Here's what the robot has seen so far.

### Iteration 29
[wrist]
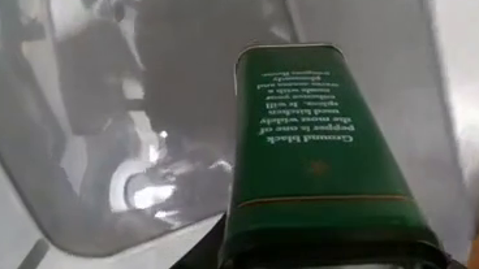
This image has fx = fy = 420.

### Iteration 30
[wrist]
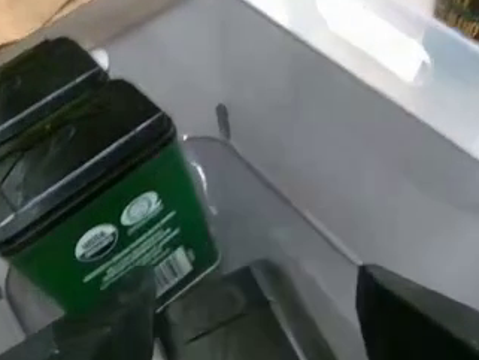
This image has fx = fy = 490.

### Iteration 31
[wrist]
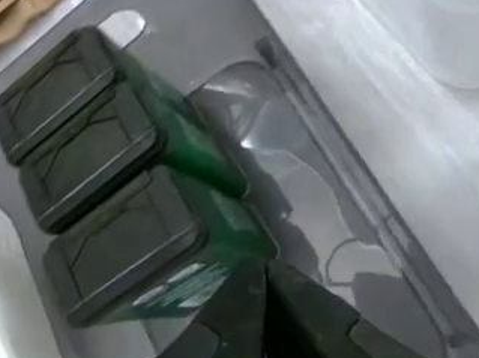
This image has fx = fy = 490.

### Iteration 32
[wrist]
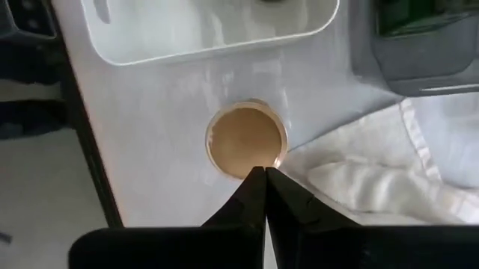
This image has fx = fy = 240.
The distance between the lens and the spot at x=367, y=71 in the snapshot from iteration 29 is 17.0 cm.
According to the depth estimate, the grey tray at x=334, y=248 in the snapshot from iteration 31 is 21.5 cm from the camera.
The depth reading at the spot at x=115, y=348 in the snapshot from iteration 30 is 7.3 cm.
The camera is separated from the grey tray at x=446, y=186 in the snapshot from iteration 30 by 21.0 cm.
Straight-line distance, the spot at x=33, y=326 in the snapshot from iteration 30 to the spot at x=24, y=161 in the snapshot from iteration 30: 9.3 cm.
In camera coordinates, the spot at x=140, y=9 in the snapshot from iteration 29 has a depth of 15.5 cm.
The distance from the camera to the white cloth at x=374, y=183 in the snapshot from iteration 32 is 23.0 cm.
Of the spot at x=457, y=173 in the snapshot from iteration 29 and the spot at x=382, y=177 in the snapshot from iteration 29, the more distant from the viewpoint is the spot at x=457, y=173 in the snapshot from iteration 29.
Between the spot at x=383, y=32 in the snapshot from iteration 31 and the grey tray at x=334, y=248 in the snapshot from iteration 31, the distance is 10.2 cm.
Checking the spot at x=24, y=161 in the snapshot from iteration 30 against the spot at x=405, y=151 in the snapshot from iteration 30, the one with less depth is the spot at x=24, y=161 in the snapshot from iteration 30.
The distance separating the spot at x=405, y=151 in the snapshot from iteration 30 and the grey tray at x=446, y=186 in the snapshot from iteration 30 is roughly 2.4 cm.
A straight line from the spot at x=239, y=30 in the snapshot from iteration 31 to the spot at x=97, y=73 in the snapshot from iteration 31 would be 10.4 cm long.
